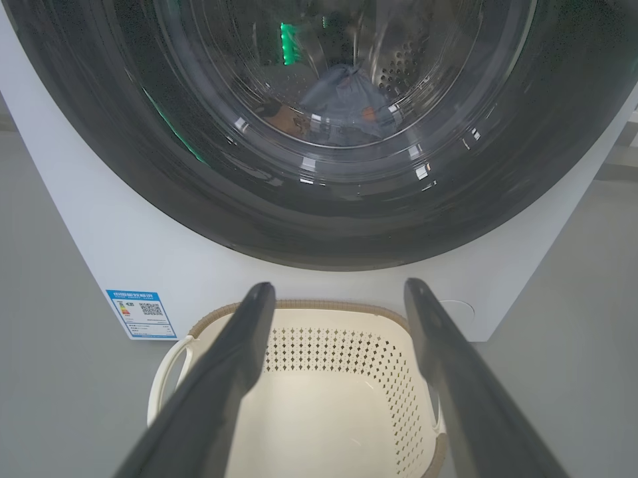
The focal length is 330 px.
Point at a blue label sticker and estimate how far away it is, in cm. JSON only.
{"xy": [137, 306], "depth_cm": 42.3}
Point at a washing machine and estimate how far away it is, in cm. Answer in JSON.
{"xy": [191, 98], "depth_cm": 27.3}
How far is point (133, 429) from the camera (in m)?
0.394
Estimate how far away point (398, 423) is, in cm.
41.2
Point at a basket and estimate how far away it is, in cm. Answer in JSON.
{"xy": [335, 420], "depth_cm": 43.4}
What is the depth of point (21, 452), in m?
0.353
